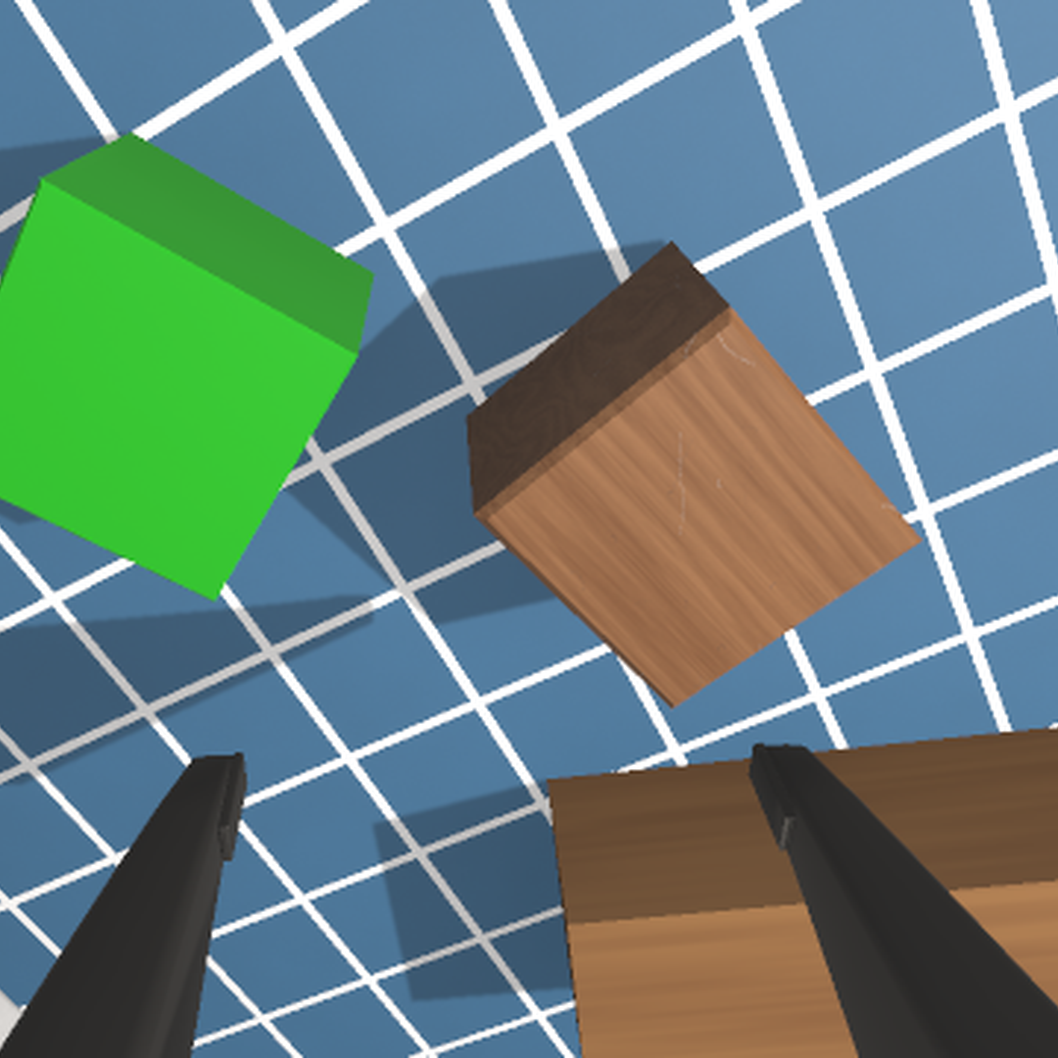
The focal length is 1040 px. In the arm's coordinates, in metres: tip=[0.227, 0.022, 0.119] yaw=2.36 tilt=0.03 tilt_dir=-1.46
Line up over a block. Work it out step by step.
Block: pixel (674, 483)
Going straight down, the gripper lands at: (479, 540)
Error right in the image ≈ 0.027 m
Error up in the image ≈ 0.034 m
Image right, in the arm's axes = (cos(yaw), sin(yaw)) = (cos(2.36), sin(2.36)) = (-0.710, 0.704)
Image up, in the arm's axes = (-sin(yaw), cos(yaw)) = (-0.704, -0.710)
Move = error right · image right + error up · image up = 0.027 · (-0.710, 0.704) + 0.034 · (-0.704, -0.710) = (-0.043, -0.005) m
New position = tip + move = (0.227, 0.022) + (-0.043, -0.005) = (0.184, 0.017) m
Length of the move = √((-0.043)² + (-0.005)²) = 0.043 m
Lined up already (within 0.02 m)? 0.043 ≥ 0.02, so no
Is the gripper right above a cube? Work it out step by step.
Cube: pixel (154, 362)
Going straight down, the gripper lands at: (479, 540)
Error right in the image ≈ -0.048 m
Error up in the image ≈ 0.054 m
Image right, in the arm's axes = (cos(yaw), sin(yaw)) = (cos(2.36), sin(2.36)) = (-0.710, 0.704)
Image up, in the arm's axes = (-sin(yaw), cos(yaw)) = (-0.704, -0.710)
Move = error right · image right + error up · image up = -0.048 · (-0.710, 0.704) + 0.054 · (-0.704, -0.710) = (-0.004, -0.072) m
New position = tip + move = (0.227, 0.022) + (-0.004, -0.072) = (0.223, -0.050) m
Length of the move = √((-0.004)² + (-0.072)²) = 0.072 m
Lined up (within 0.02 m)? 0.072 ≥ 0.02, so no
